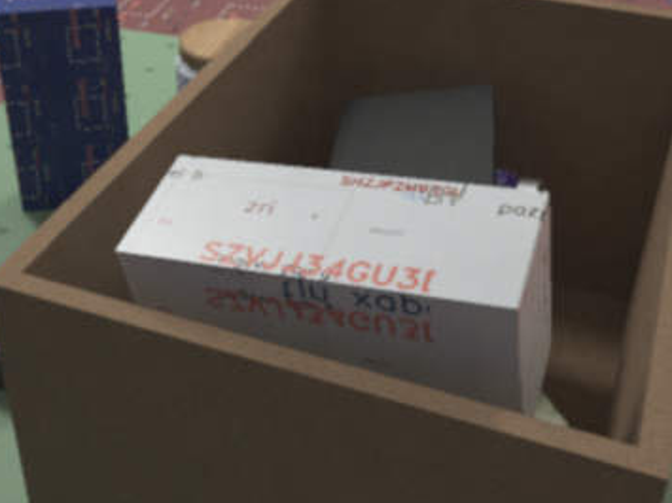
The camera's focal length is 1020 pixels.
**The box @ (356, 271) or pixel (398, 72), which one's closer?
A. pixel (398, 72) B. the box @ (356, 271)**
B

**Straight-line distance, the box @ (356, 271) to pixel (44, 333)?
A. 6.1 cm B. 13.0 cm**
B

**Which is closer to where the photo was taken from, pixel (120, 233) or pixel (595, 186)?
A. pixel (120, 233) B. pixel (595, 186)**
A

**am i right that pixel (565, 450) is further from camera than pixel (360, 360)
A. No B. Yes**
A

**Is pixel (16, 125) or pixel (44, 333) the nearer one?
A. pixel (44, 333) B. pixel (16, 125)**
A

